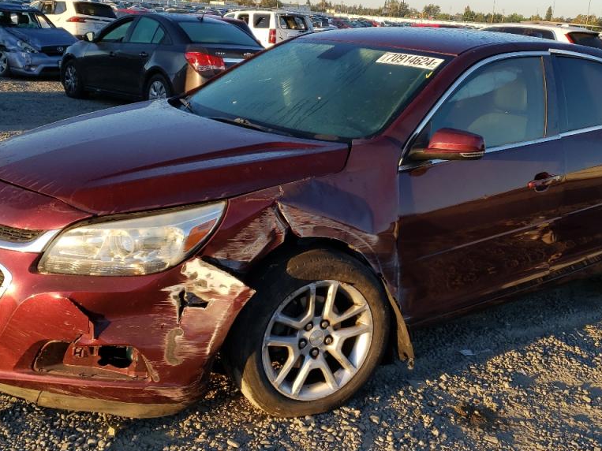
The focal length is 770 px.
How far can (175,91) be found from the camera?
1078cm

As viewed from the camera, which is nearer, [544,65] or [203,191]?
[203,191]

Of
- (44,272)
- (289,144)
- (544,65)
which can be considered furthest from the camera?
(544,65)

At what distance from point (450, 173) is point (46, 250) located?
6.20 ft

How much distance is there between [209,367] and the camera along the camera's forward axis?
122 inches

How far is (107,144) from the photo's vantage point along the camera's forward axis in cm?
355

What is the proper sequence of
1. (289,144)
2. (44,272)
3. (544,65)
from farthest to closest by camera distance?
(544,65) → (289,144) → (44,272)

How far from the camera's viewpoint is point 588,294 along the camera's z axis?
5.29 meters

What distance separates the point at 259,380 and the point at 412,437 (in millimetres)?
727

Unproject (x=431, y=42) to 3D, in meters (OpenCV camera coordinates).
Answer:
(0.72, -1.01, 4.25)

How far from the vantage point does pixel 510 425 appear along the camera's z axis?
11.6 ft

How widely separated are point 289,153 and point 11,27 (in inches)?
572

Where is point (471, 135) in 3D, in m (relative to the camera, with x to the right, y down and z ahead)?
(0.79, -0.42, 3.57)

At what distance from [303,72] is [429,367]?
1756 millimetres

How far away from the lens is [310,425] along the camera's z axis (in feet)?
11.1

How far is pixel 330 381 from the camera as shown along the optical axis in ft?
11.2

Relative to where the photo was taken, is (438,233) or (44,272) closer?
(44,272)

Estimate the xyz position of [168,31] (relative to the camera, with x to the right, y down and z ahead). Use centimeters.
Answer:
(-200, -292, 1172)

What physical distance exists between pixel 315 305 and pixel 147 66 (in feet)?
29.6

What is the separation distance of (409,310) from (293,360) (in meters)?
0.69

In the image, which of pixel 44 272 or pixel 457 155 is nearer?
pixel 44 272

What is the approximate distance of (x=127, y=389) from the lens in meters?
3.02

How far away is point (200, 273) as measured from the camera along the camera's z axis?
3.02 m
